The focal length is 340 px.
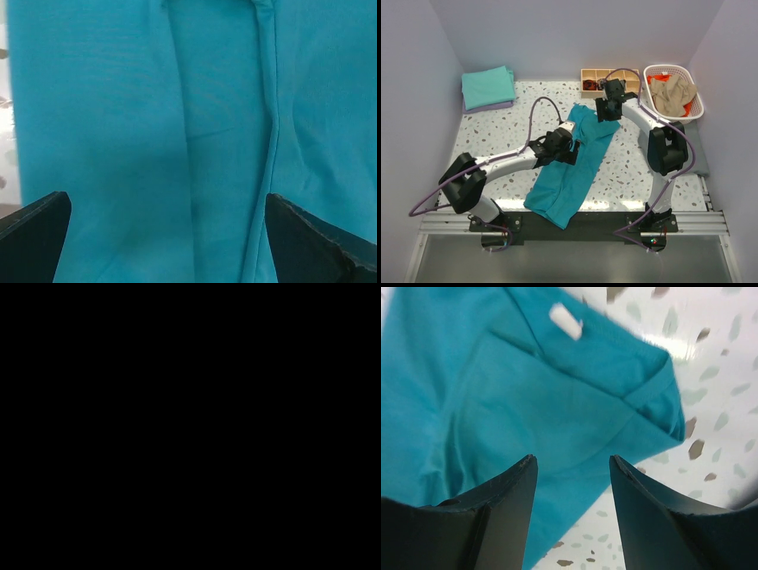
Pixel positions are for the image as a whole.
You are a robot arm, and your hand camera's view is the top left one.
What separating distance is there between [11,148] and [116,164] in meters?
0.065

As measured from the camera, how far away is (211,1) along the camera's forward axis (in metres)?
0.196

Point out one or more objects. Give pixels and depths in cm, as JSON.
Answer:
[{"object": "teal t-shirt", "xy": [102, 108], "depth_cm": 19.4}]

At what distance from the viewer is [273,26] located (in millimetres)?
199

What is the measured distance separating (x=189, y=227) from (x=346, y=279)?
13.5cm

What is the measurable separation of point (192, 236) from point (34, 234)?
0.113 meters

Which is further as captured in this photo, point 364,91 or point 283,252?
point 364,91

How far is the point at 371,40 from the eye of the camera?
0.214 meters

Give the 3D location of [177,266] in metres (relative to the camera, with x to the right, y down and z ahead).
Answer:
(-0.006, 0.078, 0.208)

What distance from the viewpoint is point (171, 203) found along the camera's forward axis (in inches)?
7.99

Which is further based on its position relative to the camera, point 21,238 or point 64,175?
point 64,175

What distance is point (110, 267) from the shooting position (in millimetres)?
206

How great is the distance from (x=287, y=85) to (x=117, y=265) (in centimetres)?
15.2

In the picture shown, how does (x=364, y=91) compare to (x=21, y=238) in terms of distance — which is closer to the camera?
(x=21, y=238)

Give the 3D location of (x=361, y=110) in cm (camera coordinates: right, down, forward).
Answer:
(11.1, -2.0, 21.6)

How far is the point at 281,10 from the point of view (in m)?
0.201

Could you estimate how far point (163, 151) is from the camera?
0.199 metres

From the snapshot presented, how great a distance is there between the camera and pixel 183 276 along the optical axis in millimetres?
210
